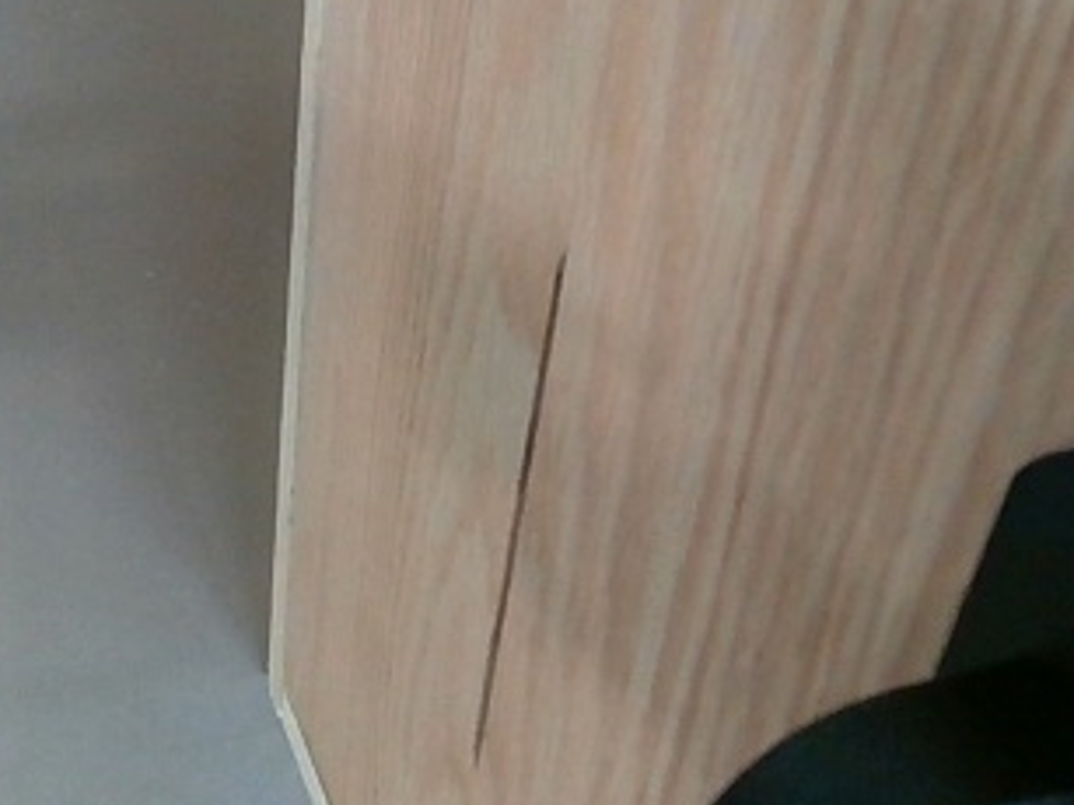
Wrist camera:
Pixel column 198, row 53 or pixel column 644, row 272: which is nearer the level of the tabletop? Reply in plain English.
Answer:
It's pixel column 198, row 53.
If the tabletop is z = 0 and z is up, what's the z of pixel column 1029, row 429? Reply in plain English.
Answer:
Its height is 232 millimetres.
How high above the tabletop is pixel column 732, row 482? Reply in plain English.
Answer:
Its height is 193 millimetres.
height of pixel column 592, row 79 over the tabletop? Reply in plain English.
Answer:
Its height is 139 millimetres.
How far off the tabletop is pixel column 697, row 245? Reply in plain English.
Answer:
It's 174 millimetres up.
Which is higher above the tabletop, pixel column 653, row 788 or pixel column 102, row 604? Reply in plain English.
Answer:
It's pixel column 653, row 788.
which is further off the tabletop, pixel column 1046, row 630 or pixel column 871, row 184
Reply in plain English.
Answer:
Pixel column 1046, row 630 is higher.
